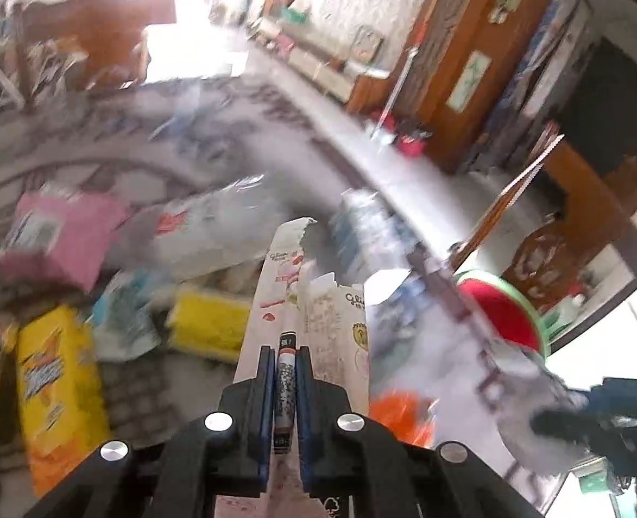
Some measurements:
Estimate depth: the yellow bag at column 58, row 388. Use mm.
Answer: 150
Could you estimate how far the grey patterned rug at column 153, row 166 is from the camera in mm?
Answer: 374
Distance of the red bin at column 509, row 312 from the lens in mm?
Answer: 586
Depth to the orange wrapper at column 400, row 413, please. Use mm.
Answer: 208
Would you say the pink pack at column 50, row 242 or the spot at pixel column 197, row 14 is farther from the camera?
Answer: spot at pixel column 197, row 14
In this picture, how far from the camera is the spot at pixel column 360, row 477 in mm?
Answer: 65
